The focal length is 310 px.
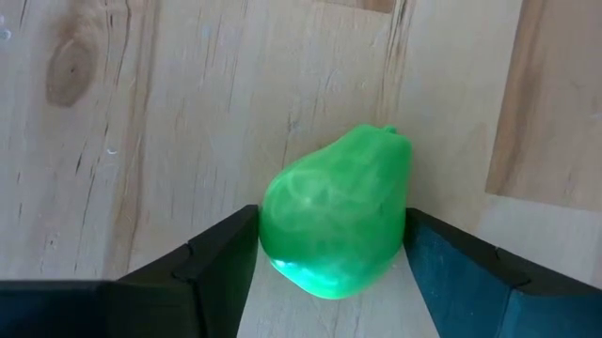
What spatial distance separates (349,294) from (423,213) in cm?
3.5

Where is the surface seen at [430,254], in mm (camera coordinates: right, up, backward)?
(36, -24, -86)

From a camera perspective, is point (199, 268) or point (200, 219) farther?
point (200, 219)

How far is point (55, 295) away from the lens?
3.5 centimetres

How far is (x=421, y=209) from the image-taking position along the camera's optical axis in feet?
0.341

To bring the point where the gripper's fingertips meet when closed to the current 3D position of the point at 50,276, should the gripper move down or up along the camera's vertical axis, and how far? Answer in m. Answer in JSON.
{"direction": "down", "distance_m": 0.018}

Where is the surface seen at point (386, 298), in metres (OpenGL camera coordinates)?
(0.029, -0.044, -0.106)

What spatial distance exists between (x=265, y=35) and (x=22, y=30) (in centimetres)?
8.4

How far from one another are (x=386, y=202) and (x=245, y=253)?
0.044m

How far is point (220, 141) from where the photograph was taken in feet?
0.341

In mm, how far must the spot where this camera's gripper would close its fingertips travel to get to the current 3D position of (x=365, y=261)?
23

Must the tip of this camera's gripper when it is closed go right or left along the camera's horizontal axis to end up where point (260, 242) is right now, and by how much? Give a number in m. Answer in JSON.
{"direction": "left", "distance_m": 0.025}

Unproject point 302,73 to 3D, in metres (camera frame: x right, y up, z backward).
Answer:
(0.000, 0.033, -0.102)

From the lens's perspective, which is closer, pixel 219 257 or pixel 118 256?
pixel 219 257

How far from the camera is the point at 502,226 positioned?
0.104 metres

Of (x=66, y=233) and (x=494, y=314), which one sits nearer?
(x=494, y=314)

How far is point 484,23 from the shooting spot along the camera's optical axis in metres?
0.100

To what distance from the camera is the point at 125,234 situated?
106 mm

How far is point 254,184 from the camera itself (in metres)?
0.104

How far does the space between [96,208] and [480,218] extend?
0.133 m

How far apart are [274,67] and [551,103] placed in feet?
0.308

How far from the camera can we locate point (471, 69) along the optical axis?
101 millimetres

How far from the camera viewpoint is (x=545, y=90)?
101mm

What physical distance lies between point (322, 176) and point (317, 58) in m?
0.041

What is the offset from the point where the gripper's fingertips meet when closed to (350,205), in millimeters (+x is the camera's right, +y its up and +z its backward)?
(4, 9, 21)
